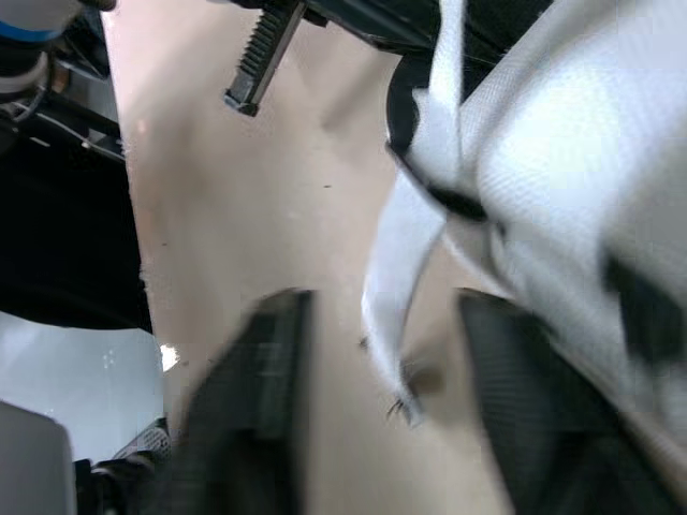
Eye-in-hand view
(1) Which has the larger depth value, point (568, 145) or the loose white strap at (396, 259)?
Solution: The loose white strap at (396, 259)
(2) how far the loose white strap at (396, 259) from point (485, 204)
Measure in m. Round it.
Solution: 0.02 m
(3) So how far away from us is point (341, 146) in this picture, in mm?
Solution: 177 mm
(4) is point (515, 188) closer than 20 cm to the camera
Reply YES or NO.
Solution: YES
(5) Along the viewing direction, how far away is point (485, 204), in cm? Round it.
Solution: 8 cm
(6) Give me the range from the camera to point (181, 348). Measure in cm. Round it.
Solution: 21 cm
